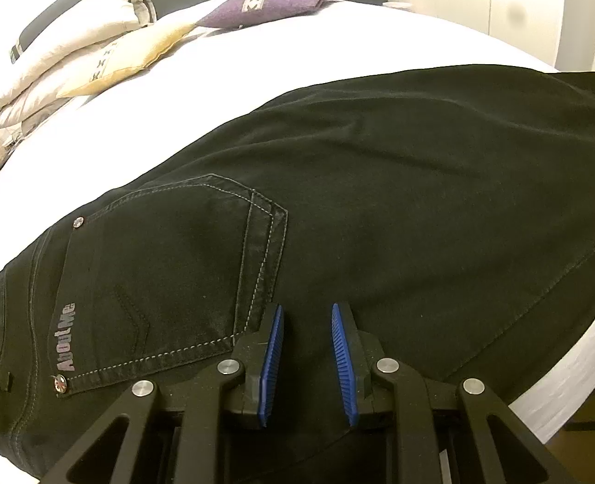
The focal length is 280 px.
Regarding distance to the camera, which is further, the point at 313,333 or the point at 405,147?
the point at 405,147

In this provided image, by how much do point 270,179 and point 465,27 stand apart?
87.6cm

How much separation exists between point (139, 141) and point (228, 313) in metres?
0.39

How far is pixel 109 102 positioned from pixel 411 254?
0.90 m

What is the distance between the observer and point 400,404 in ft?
0.21

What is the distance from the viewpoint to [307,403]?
4.04 inches

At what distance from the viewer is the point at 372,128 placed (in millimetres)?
184

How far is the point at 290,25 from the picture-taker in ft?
2.28

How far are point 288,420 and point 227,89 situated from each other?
473 millimetres

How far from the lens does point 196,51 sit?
0.72 m

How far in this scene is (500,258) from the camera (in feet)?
0.40

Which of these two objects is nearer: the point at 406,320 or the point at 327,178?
the point at 406,320

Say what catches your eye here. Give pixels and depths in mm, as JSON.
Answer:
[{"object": "white bed", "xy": [315, 49], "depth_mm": 483}]

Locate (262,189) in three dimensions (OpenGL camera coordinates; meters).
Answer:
(-0.021, 0.031, -0.168)

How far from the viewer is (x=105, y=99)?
691 millimetres

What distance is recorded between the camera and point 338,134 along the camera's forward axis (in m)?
0.18

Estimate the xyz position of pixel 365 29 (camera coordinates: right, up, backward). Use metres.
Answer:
(0.163, 0.529, -0.554)

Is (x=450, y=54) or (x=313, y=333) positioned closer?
(x=313, y=333)
